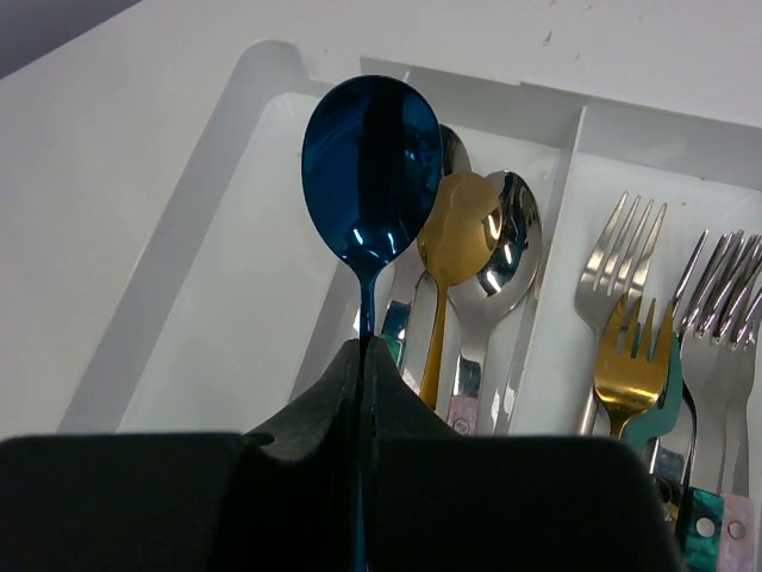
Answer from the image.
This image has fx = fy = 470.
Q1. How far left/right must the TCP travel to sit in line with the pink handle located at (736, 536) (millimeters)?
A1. Right 129 mm

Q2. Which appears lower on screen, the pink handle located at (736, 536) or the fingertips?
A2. The pink handle located at (736, 536)

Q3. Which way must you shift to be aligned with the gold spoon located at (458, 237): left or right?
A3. Right

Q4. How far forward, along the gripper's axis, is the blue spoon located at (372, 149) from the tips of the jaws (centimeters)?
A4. 2.8 cm

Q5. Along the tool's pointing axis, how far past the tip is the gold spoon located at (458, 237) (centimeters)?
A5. 5.4 cm

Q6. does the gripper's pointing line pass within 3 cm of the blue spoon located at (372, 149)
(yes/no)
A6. No

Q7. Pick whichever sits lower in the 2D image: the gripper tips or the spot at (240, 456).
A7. The spot at (240, 456)

